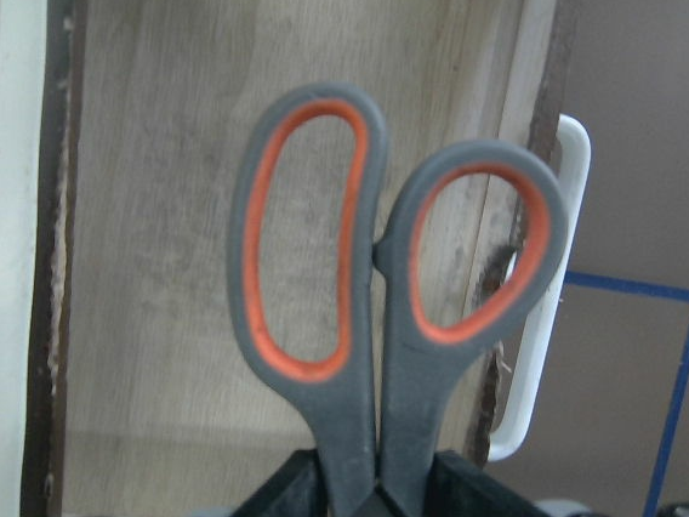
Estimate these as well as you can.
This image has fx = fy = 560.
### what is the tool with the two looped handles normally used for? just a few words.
cutting paper and similar materials

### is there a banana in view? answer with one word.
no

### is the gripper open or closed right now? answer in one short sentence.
the gripper is closed on the item it's holding.

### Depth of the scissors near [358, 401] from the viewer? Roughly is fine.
From the viewpoint of this photo, the scissors near [358, 401] are 139 millimeters away.

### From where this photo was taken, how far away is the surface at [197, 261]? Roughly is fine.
The camera is separated from the surface at [197, 261] by 241 millimeters.

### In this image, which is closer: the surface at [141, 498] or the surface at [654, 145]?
Measured from the camera, the closer of the surface at [141, 498] and the surface at [654, 145] is the surface at [141, 498].

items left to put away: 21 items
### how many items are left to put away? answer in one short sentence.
there are 21 items left to put away.

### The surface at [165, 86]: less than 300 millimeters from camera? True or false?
true

